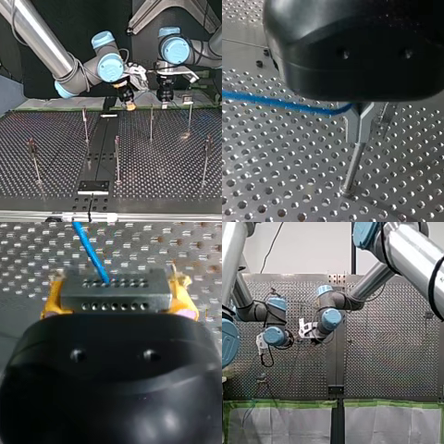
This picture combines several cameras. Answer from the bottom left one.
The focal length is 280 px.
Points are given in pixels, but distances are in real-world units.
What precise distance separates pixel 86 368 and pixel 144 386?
0.016m

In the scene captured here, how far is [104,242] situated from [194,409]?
0.270 meters

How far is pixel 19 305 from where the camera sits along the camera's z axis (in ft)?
1.229

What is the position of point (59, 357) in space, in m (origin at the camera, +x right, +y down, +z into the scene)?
(-0.014, 0.007, 0.077)

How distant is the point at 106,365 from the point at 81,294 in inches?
2.01

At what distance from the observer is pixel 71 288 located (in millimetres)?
121

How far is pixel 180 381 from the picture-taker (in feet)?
0.236

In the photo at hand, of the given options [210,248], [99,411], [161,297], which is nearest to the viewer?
[99,411]

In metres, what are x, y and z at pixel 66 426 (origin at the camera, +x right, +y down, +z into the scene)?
(-0.011, 0.023, 0.069)

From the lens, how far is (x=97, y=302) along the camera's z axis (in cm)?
11.8

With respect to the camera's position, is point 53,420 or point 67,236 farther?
point 67,236

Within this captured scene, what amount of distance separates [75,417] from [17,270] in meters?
0.329

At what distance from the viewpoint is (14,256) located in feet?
1.162

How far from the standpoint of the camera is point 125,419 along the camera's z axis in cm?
6.6

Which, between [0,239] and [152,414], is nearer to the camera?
[152,414]

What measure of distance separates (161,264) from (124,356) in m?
0.241

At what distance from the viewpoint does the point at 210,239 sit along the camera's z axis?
27.7cm

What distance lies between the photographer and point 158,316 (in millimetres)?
93

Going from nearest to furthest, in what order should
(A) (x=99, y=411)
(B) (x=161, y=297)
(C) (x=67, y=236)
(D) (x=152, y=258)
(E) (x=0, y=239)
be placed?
(A) (x=99, y=411) < (B) (x=161, y=297) < (D) (x=152, y=258) < (C) (x=67, y=236) < (E) (x=0, y=239)

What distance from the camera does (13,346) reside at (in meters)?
0.400

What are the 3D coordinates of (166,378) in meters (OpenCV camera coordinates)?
(0.014, 0.012, 0.071)

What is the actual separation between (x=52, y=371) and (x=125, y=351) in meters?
0.021
